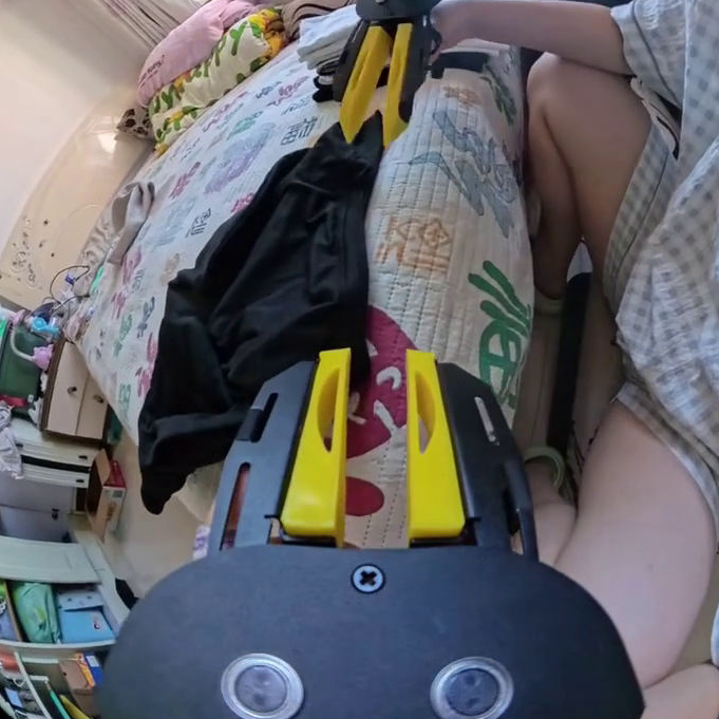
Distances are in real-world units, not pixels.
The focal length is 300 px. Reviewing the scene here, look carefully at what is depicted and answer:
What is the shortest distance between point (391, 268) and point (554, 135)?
0.37 m

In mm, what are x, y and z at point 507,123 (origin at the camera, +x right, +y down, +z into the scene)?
(244, -395, 359)

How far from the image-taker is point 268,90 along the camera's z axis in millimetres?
627

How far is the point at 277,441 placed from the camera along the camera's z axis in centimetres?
8.2

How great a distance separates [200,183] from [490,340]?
2.449 feet

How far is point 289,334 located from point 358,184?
0.622 feet

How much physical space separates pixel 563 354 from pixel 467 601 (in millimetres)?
645

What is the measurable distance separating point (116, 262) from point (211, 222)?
600 millimetres

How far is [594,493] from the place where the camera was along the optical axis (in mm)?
287

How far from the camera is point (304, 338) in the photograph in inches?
9.16

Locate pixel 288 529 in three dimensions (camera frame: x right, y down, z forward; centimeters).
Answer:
(-1.7, 4.0, 6.3)

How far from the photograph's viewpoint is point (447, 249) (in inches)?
10.20

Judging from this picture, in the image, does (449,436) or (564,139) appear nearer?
(449,436)

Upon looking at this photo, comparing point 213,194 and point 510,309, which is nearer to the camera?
point 510,309

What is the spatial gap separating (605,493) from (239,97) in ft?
4.83

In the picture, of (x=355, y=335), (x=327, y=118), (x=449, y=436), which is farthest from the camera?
(x=327, y=118)

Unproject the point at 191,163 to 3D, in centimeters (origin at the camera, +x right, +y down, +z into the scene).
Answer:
(-53.7, -60.4, 71.8)

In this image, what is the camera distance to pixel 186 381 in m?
0.25

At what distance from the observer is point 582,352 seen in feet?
1.63

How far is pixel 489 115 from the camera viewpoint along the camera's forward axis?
1.036 feet

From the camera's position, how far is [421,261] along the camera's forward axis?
25.5 cm

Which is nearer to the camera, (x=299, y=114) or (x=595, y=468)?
(x=595, y=468)

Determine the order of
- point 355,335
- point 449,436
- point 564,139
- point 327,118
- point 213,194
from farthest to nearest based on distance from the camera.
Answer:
point 213,194 → point 327,118 → point 564,139 → point 355,335 → point 449,436
